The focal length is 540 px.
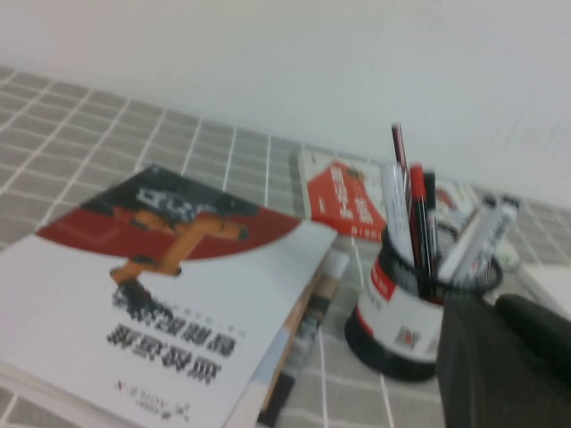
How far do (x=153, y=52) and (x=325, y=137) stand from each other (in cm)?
26.4

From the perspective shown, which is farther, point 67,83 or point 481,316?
point 67,83

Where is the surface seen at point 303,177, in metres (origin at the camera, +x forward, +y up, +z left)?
(0.655, 0.054, -0.029)

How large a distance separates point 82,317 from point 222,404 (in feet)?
0.392

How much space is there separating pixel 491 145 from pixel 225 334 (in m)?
0.552

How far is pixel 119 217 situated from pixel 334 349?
22.7 centimetres

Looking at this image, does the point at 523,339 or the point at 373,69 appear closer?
the point at 523,339

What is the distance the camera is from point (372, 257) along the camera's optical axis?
22.08 inches

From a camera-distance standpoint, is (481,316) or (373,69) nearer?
(481,316)

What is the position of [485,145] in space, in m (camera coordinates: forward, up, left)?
(0.780, 0.109, -0.295)

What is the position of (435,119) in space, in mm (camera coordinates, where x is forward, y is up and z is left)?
(761, 144, -219)

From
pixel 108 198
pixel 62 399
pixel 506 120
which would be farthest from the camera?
pixel 506 120

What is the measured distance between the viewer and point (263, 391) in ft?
1.151

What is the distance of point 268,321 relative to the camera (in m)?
0.411

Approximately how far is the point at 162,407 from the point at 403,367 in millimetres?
182

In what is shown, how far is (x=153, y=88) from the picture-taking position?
759 mm

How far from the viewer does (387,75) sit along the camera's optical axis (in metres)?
0.730

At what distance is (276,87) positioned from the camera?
74.8cm

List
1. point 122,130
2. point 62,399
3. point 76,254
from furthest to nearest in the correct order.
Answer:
1. point 122,130
2. point 76,254
3. point 62,399

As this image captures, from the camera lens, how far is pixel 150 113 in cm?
74.3

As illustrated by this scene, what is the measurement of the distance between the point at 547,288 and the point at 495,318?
53.9 cm

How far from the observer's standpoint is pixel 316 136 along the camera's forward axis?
785mm

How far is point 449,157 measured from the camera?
2.600 feet
